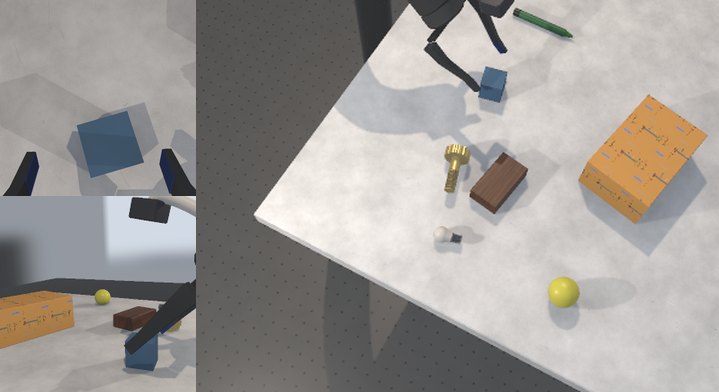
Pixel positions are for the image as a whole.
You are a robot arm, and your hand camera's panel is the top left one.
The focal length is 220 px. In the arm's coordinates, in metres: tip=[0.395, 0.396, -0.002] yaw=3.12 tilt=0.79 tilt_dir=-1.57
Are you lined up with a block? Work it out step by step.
Block: pixel (109, 144)
Spot straight below the gripper: (98, 158)
Error right in the image ≈ 0.007 m
Error up in the image ≈ 0.009 m
Image right, in the arm's axes = (cos(yaw), sin(yaw)) = (cos(3.12), sin(3.12)) = (-1.000, 0.022)
Image up, in the arm's axes = (-sin(yaw), cos(yaw)) = (-0.022, -1.000)
Move = error right · image right + error up · image up = 0.007 · (-1.000, 0.022) + 0.009 · (-0.022, -1.000) = (-0.007, -0.009) m
Goal = tip + move = (0.395, 0.396) + (-0.007, -0.009) = (0.388, 0.387) m
Distance to move = √((-0.007)² + (-0.009)²) = 0.011 m
Lined up (within 0.02 m)? 0.011 < 0.02, so yes
